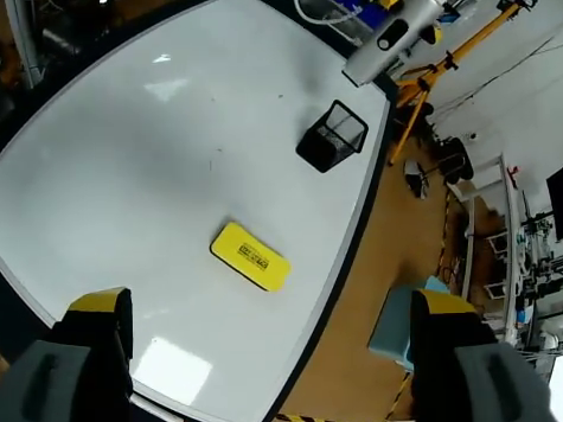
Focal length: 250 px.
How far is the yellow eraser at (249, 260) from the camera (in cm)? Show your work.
Real size ≈ 5.1 cm
Opposite edges: (240, 273), (262, 243)
Size in pixels = sqrt((262 - 240)^2 + (273 - 243)^2) = 37 px
Distance = focal length * real size / size in pixels = 250 * 5.1 / 37 = 34.5 cm
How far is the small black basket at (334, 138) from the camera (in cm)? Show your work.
Real size ≈ 7.4 cm
Opposite edges: (315, 123), (349, 155)
Size in pixels = sqrt((349 - 315)^2 + (155 - 123)^2) = 47 px
Distance = focal length * real size / size in pixels = 250 * 7.4 / 47 = 39.4 cm
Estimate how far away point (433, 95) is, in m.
2.081
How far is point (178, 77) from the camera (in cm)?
40.7
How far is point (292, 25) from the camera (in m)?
0.620
